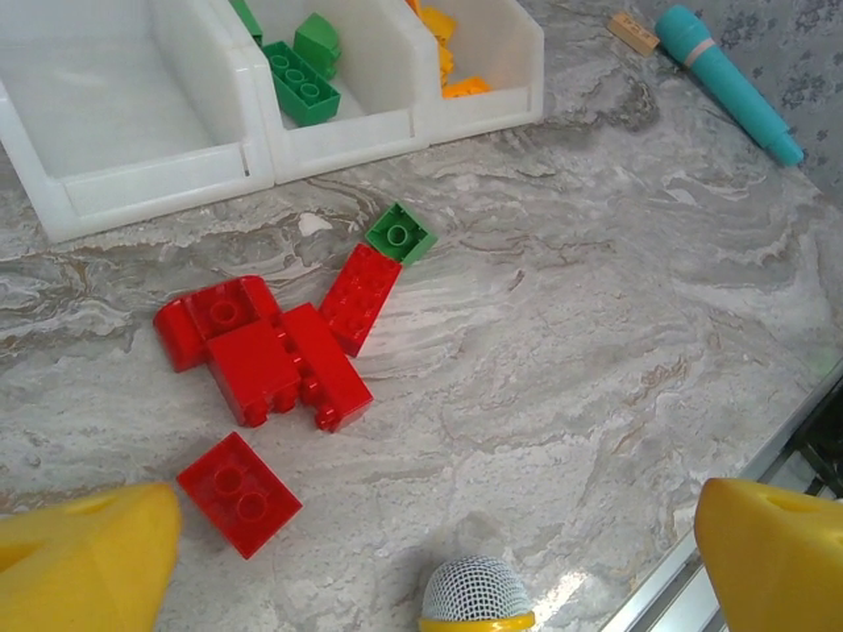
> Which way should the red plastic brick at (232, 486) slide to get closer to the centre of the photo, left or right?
right
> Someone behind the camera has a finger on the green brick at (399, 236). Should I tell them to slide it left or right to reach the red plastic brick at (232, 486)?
left
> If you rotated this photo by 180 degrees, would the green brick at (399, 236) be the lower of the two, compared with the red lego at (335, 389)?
yes
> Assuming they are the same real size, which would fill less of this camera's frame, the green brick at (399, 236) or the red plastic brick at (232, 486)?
the green brick
